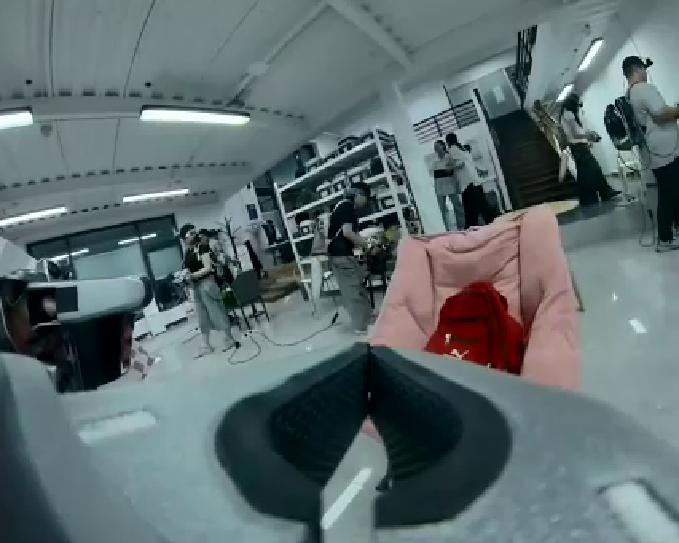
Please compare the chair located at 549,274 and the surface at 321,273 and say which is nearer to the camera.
The chair located at 549,274

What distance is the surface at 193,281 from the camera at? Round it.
Around 9 feet

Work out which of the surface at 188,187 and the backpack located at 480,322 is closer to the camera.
The backpack located at 480,322

